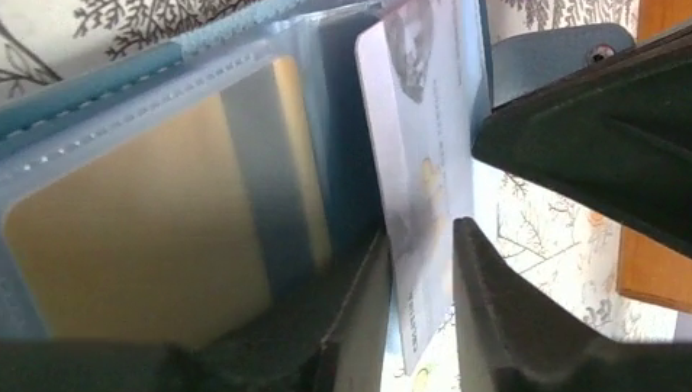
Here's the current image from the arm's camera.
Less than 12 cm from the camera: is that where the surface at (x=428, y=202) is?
No
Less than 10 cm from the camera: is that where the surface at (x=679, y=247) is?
No
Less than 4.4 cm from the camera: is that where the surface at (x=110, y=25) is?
No
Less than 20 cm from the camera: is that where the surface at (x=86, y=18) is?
Yes
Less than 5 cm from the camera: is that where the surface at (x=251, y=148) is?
No
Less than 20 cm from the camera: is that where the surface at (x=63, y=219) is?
Yes
